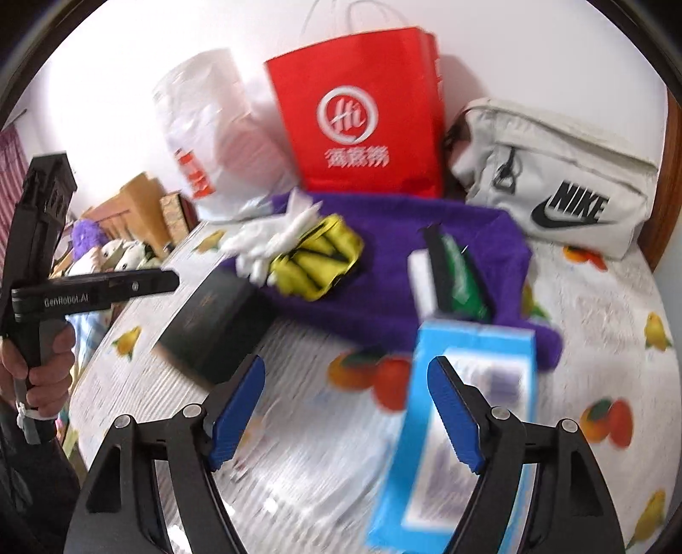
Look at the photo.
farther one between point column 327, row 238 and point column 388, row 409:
point column 327, row 238
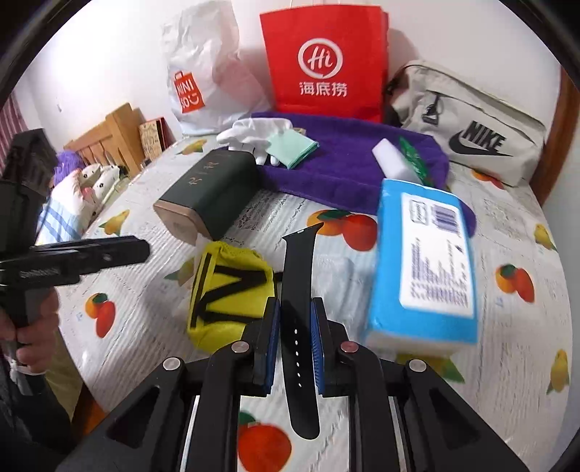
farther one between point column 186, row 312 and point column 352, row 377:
point column 186, row 312
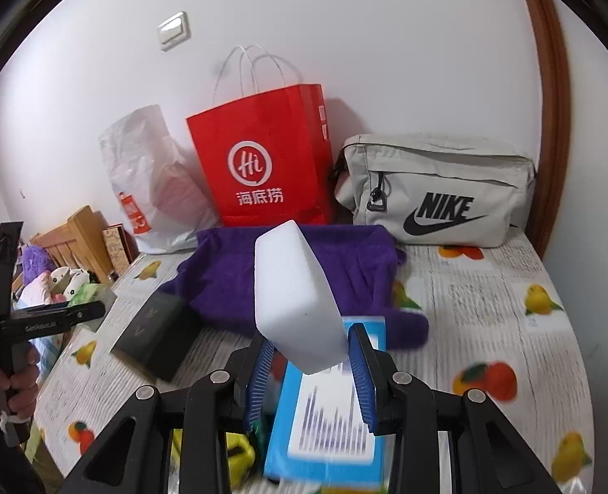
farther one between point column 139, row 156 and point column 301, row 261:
point column 139, row 156
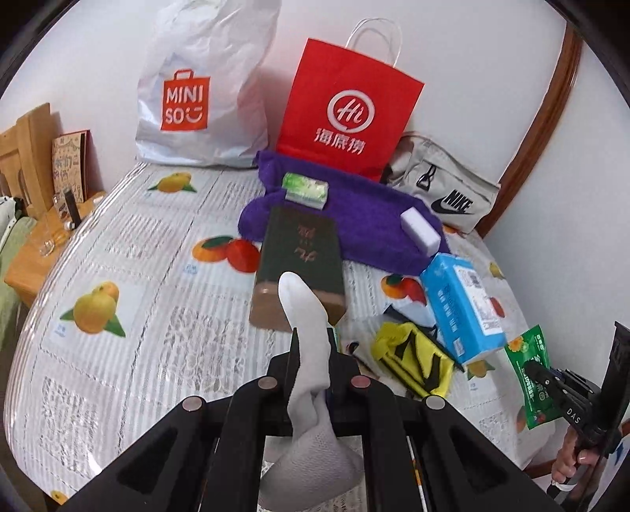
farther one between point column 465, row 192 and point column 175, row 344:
point column 465, row 192
